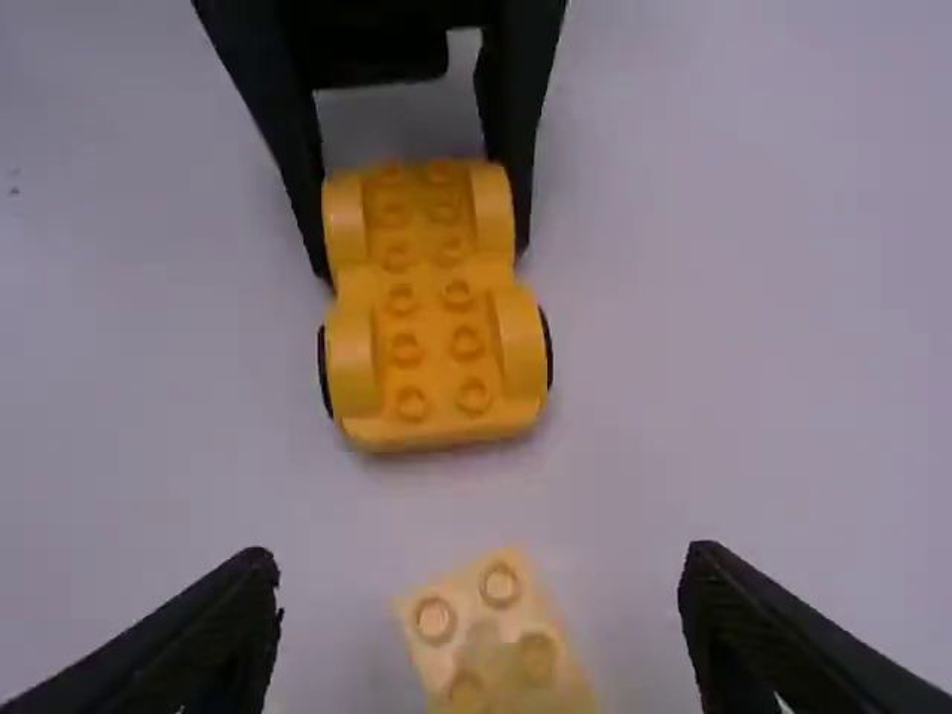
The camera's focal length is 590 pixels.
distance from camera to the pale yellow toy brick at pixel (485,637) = 131 millimeters
